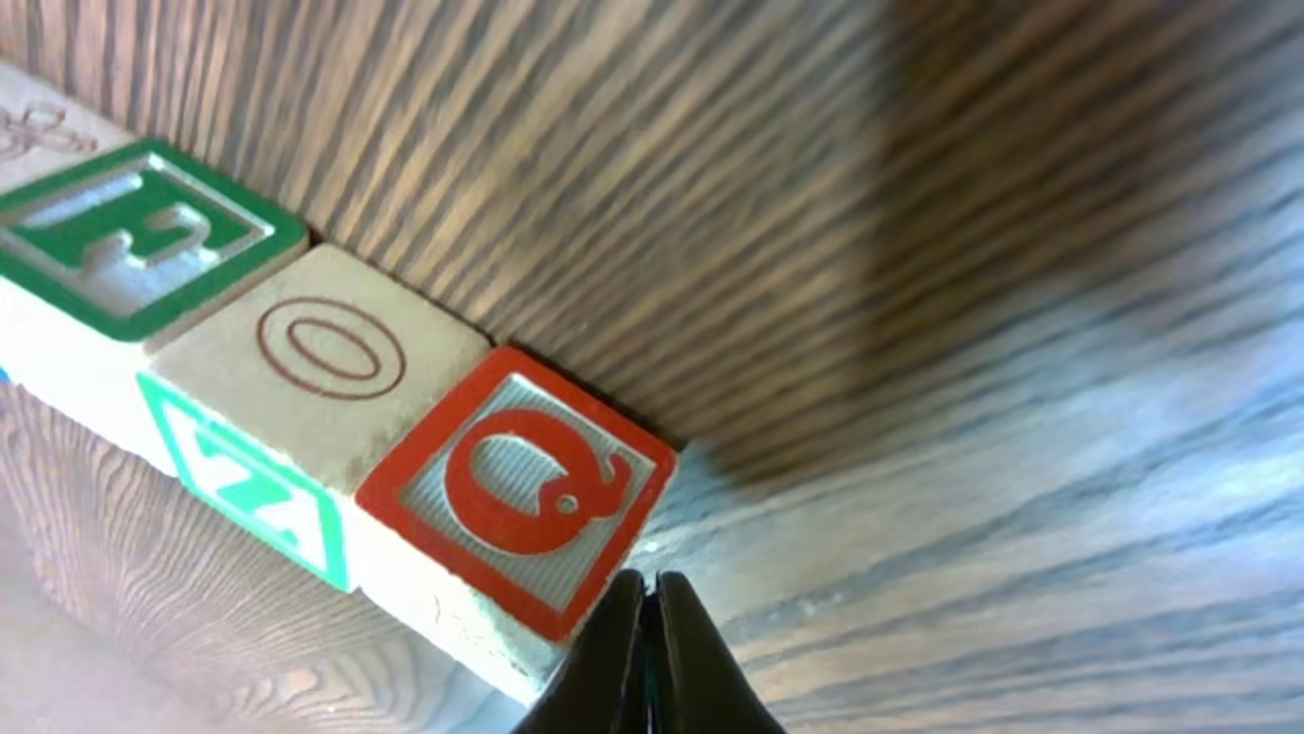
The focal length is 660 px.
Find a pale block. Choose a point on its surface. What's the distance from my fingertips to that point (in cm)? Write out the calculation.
Where the fingertips would meet: pixel (644, 607), depth ≈ 9.5 cm
Pale block: pixel (296, 384), depth ≈ 8.3 cm
Forward = object depth - fingertip depth = 8.3 - 9.5 = -1.2 cm
Right of the fingertips ≈ -4.4 cm
Down from the fingertips ≈ -3.2 cm
Distance = √(forward² + right² + down²) = √((-1.2)² + (-4.4)² + (-3.2)²) = 5.6 cm
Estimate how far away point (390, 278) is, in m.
0.097
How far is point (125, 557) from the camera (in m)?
0.308
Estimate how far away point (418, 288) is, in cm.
9.6
